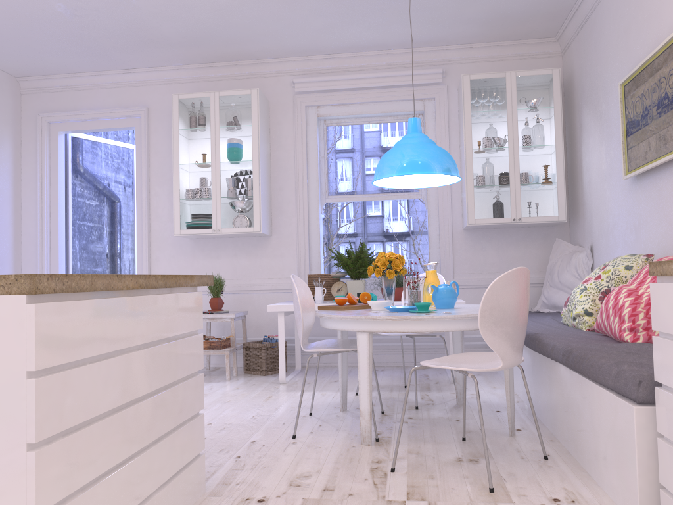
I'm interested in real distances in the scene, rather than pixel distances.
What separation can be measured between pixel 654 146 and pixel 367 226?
5.73 metres

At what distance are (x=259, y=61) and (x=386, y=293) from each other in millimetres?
3121

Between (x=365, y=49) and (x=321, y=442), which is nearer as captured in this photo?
(x=321, y=442)

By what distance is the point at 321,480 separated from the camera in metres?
2.36

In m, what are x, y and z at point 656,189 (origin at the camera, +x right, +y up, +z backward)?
(1.86, 0.37, -3.39)

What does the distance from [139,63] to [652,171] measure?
4.56 metres

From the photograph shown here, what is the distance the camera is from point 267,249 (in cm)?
559

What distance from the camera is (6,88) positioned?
576cm

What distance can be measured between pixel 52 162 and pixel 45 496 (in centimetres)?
539

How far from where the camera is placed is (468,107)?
501cm

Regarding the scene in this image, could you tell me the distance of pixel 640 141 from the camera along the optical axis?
3441mm

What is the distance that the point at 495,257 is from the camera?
532 centimetres

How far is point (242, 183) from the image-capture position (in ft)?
17.2

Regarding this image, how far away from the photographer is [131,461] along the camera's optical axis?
1.68 m

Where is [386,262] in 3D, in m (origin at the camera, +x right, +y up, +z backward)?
(0.30, -0.06, -3.48)

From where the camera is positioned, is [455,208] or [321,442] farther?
[455,208]

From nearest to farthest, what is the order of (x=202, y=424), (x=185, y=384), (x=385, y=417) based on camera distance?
(x=185, y=384) → (x=202, y=424) → (x=385, y=417)

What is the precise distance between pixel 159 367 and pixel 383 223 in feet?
23.2

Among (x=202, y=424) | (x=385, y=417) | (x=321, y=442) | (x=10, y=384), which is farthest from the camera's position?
(x=385, y=417)

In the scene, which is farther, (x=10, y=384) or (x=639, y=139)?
(x=639, y=139)

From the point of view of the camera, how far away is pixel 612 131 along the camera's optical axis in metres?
4.08

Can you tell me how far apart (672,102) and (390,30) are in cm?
263

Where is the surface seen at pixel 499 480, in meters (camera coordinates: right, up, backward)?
(0.64, -0.90, -2.30)
